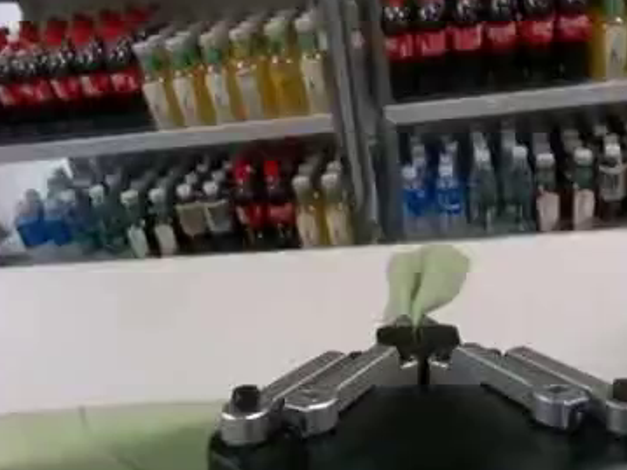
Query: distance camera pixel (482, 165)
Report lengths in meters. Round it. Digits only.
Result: 1.2
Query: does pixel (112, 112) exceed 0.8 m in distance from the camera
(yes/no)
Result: yes
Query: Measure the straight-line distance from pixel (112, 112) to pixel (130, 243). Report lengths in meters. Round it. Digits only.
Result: 0.3
